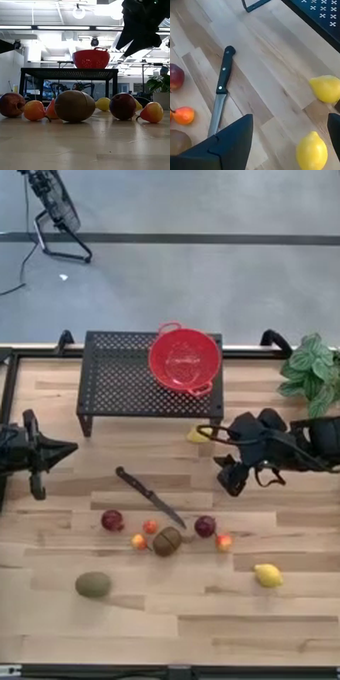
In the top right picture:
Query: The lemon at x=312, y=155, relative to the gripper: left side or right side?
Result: right
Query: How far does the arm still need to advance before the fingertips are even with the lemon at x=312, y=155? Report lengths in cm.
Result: 8.0
